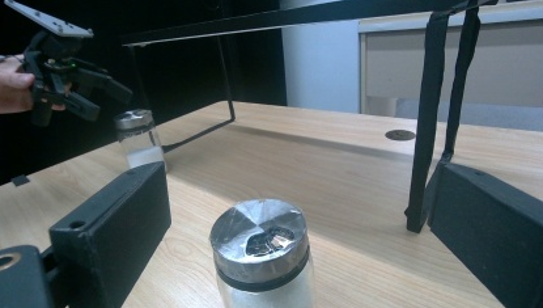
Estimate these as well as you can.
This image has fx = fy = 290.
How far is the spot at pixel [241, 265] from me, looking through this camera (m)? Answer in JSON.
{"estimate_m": 0.178}
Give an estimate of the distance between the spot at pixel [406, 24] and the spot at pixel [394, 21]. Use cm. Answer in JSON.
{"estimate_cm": 6.4}
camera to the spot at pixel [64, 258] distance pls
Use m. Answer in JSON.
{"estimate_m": 0.062}
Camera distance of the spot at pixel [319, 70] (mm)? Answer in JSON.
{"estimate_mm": 1908}
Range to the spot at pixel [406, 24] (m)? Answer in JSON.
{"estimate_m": 1.491}
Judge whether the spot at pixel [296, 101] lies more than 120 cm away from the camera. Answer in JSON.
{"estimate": true}
